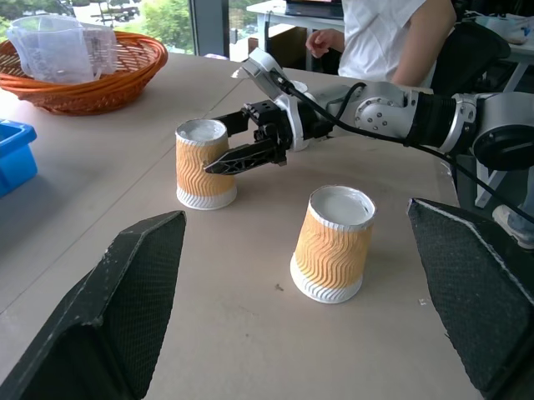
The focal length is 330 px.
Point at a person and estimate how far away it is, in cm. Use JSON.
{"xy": [380, 32], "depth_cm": 87.0}
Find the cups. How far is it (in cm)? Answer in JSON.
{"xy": [330, 242], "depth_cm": 26.2}
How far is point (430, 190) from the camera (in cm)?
41.4
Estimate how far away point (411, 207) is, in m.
0.096
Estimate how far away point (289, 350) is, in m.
0.255
